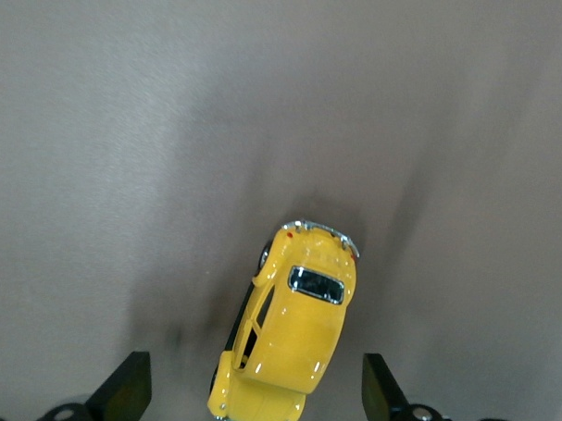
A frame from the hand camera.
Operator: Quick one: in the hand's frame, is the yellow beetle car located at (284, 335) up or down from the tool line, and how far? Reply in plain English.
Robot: Just 0.7 in up.
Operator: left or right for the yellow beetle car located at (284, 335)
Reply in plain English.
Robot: Right, I think.
